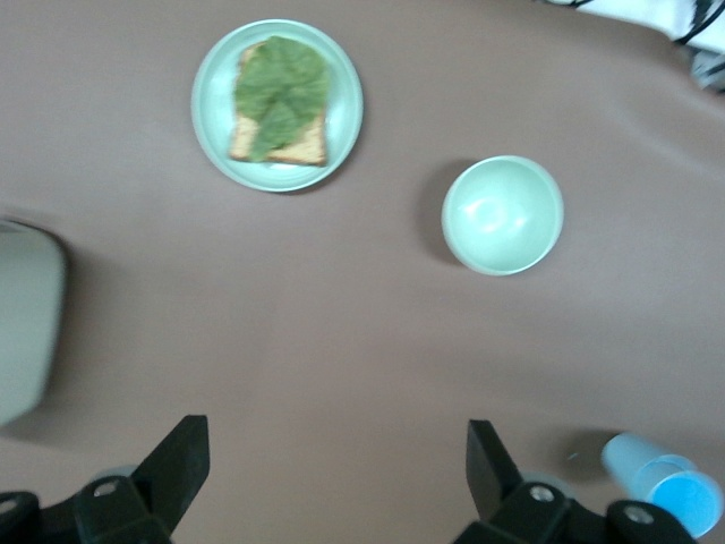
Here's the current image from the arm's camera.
From the image, the width of the green bowl is estimated at 5.5 inches.
The actual distance between the nested cups seen at [667, 486] and the lettuce plate seen at [278, 103] is close to 24.4 inches.
